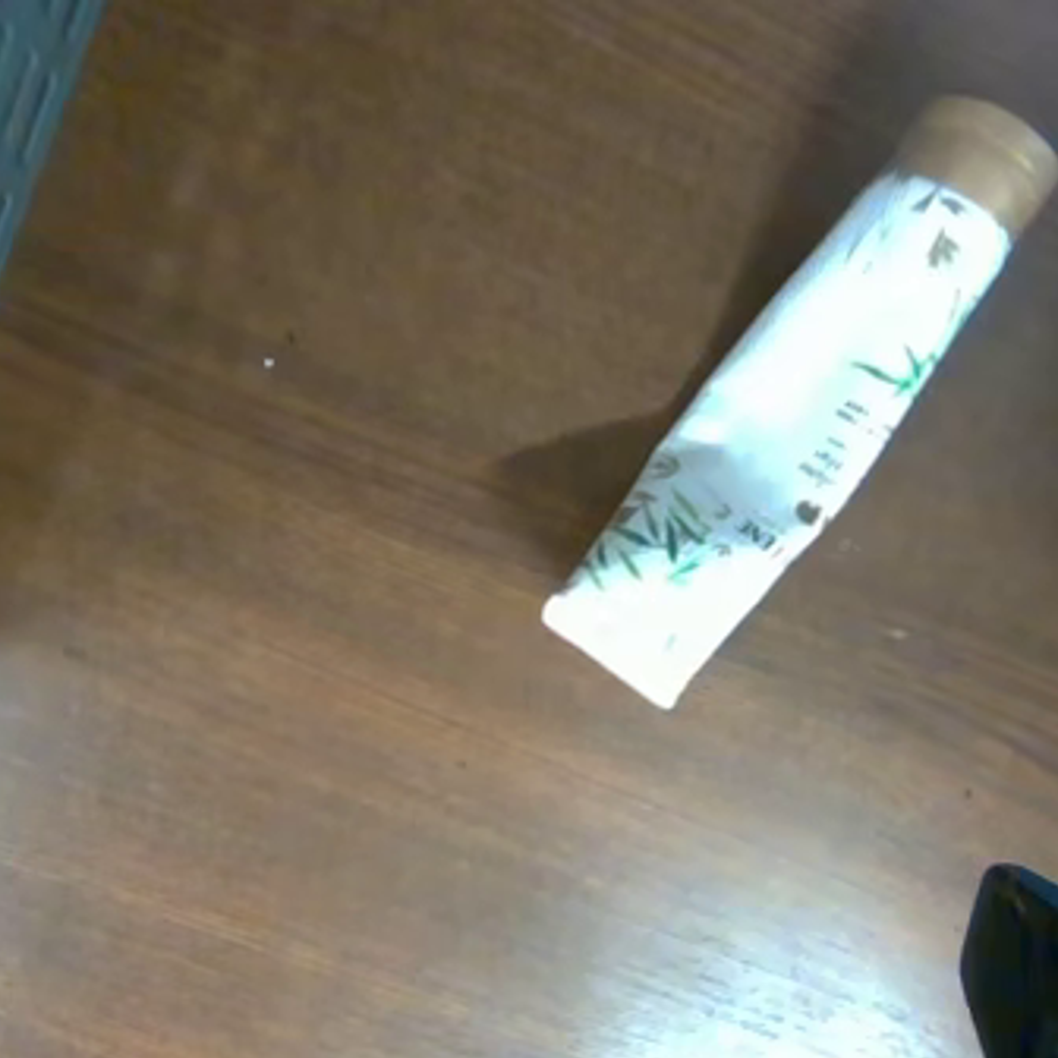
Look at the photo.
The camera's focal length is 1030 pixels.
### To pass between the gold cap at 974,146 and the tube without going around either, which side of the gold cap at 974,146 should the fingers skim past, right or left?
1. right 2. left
2

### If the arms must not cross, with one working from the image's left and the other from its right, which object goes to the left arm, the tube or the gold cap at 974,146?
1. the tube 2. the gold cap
1

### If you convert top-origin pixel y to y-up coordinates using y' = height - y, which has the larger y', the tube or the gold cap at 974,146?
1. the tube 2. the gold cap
2

